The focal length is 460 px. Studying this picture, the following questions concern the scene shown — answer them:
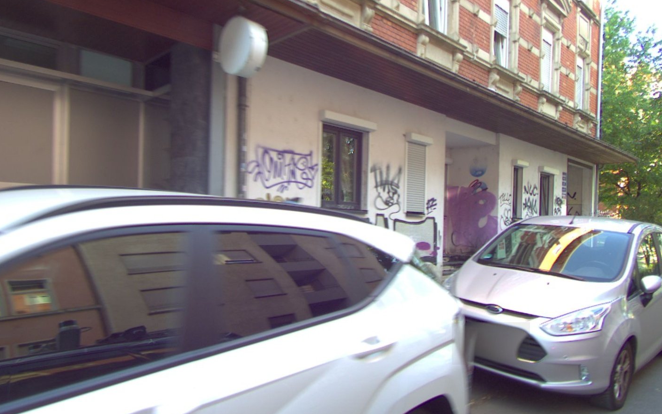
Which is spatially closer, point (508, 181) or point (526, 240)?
point (526, 240)

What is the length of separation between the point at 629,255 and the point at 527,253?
153cm

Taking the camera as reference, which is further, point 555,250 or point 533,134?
point 533,134

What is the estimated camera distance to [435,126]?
9.18m

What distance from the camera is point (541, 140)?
41.8 ft

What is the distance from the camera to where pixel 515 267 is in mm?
4695

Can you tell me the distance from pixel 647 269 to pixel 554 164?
29.7 ft

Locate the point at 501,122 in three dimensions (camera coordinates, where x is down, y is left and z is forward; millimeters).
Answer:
(-1778, -3727, 10576)

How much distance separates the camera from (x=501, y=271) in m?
4.68

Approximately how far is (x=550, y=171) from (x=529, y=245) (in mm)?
8457

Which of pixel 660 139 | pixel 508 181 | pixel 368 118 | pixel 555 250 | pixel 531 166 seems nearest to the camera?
pixel 555 250

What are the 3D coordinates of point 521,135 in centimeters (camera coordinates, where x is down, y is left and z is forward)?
(-170, -471, 1198)

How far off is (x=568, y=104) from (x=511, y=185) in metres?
4.59

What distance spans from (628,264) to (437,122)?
5240mm

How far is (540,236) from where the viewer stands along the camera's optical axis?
19.5ft

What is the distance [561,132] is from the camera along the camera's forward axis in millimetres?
11594

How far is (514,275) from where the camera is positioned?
456 centimetres

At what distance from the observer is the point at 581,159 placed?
50.4ft

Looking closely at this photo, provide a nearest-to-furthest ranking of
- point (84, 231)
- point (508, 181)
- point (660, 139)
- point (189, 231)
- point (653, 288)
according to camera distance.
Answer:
point (84, 231)
point (189, 231)
point (653, 288)
point (508, 181)
point (660, 139)

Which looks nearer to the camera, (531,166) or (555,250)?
(555,250)

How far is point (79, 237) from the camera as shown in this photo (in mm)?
1234

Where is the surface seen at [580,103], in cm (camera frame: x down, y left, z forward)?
(-311, -782, 1533)

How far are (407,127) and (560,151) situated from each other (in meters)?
7.75
